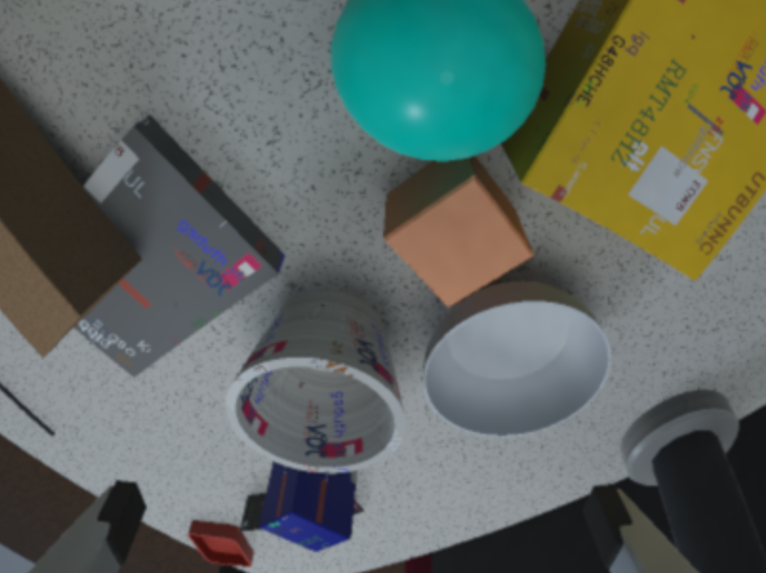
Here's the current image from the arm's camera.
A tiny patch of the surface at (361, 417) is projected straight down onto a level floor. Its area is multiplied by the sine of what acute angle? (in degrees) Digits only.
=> 11
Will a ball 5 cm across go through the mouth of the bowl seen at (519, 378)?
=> yes
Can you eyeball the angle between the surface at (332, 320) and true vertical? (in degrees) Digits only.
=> 11
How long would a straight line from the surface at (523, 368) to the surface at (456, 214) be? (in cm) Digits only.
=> 12
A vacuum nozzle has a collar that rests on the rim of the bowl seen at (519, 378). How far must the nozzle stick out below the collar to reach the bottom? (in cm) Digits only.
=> 3
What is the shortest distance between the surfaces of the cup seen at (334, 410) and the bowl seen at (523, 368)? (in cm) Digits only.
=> 1
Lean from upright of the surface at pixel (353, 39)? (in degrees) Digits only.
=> 37
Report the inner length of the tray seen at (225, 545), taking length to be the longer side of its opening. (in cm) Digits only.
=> 7
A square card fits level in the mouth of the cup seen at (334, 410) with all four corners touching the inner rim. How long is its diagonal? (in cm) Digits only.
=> 7
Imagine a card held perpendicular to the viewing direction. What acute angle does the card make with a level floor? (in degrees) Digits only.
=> 36
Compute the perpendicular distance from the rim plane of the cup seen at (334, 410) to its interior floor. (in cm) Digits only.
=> 6
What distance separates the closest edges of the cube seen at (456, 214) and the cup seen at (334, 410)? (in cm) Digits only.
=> 4
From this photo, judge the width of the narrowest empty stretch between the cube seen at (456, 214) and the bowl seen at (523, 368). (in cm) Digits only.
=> 1
